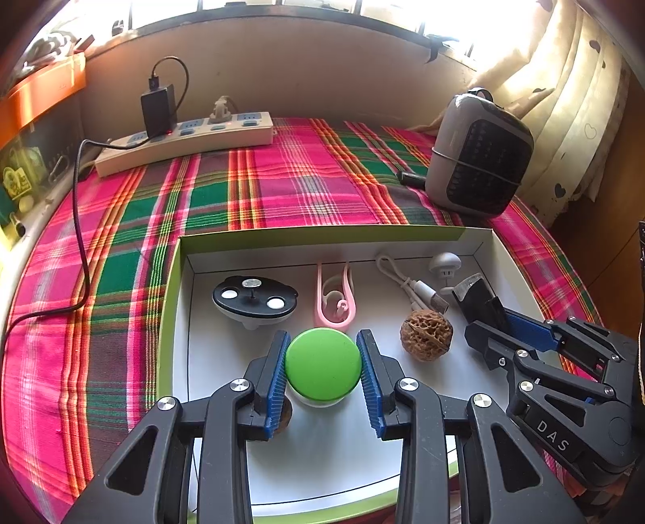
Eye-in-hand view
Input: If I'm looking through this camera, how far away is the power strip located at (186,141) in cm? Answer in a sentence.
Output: The power strip located at (186,141) lies at roughly 23.8 cm from the camera.
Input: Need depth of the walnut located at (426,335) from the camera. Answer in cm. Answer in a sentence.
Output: The camera is separated from the walnut located at (426,335) by 12.3 cm.
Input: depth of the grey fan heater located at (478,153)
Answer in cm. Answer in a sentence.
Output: Seen from the camera, the grey fan heater located at (478,153) lies at a depth of 18.4 cm.
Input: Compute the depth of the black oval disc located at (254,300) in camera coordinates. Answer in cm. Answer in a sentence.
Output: The black oval disc located at (254,300) is at a depth of 12.5 cm.
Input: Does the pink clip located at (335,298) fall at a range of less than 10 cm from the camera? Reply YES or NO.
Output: NO
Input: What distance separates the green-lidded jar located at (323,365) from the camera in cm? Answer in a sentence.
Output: From the look of it, the green-lidded jar located at (323,365) is 9.8 cm from the camera.
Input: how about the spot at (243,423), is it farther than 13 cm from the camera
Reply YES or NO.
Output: NO
